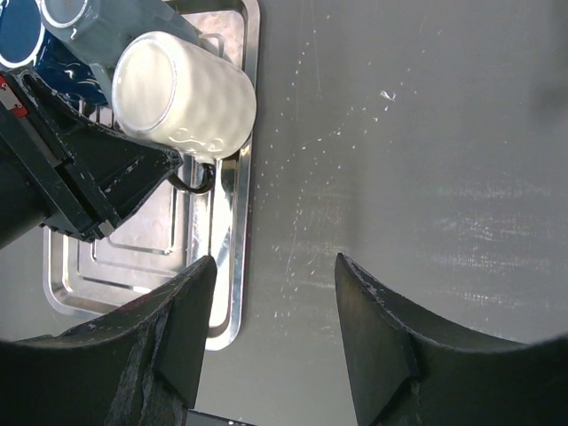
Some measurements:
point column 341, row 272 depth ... 13.5 cm
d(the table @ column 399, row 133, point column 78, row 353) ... 28.2 cm
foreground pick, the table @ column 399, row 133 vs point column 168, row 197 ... the table @ column 399, row 133
